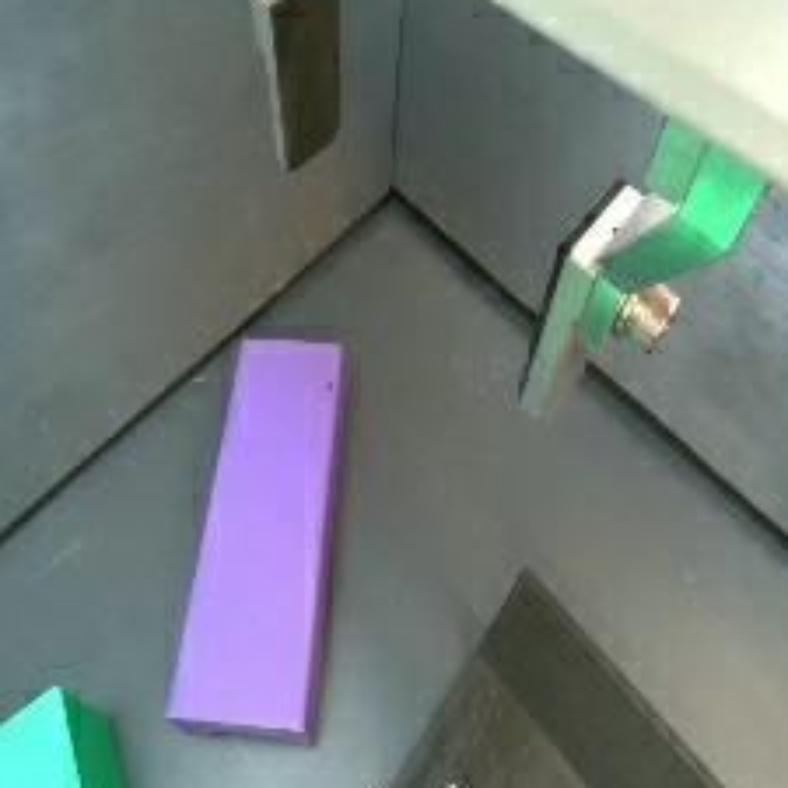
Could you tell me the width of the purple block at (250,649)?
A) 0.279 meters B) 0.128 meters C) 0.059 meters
C)
